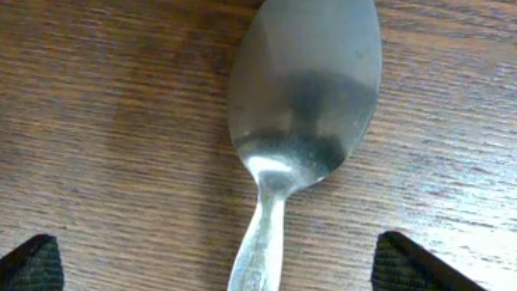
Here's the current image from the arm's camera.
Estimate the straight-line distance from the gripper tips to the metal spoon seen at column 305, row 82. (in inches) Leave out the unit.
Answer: 1.6
